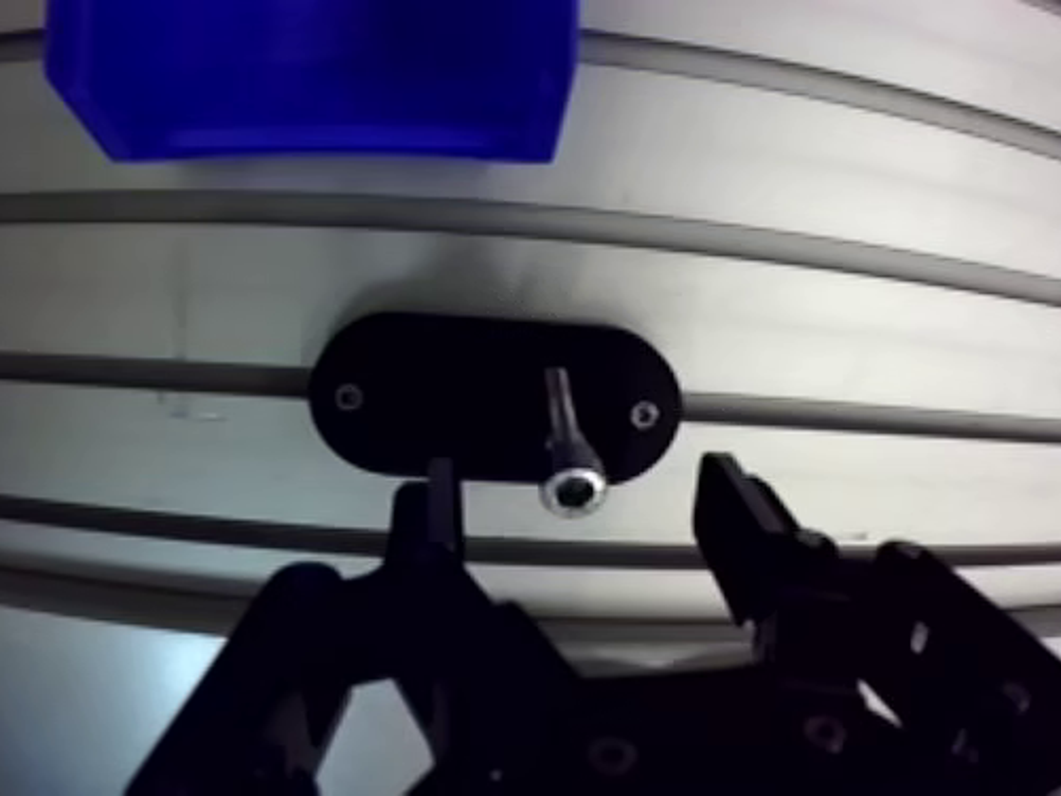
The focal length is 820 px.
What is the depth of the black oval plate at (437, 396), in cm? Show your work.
Physical size: about 10.4 cm
Edges: (309, 389), (681, 410)
Apparent size = sqrt((681 - 309)^2 + (410 - 389)^2) = 373 px
Distance = focal length * physical size / apparent size = 820 * 10.4 / 373 = 22.9 cm
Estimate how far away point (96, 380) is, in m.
0.237
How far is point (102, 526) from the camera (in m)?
0.250
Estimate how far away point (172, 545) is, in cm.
25.0
